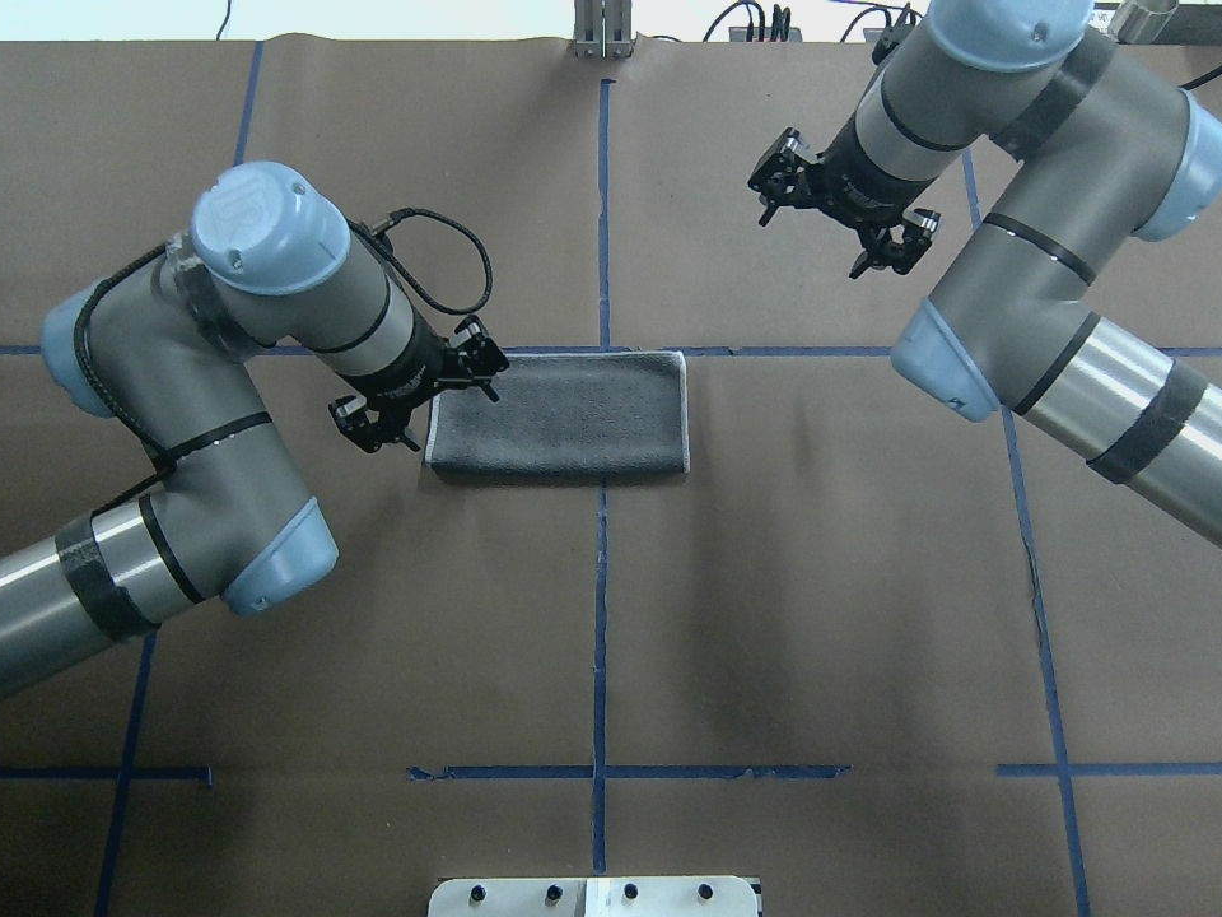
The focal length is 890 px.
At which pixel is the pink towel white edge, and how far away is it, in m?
(559, 412), 0.862 m
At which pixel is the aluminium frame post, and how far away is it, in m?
(602, 28), 0.991 m
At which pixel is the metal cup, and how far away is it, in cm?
(1141, 22), 107.9 cm
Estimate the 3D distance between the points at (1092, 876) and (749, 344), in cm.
55.2
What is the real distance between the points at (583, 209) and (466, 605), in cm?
43.8
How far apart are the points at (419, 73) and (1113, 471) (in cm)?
85.0
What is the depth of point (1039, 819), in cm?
74.3
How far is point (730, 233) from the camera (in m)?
0.948
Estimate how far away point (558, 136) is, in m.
0.989
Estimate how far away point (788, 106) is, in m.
1.015
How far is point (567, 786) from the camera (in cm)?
75.2
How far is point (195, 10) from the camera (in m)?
1.196
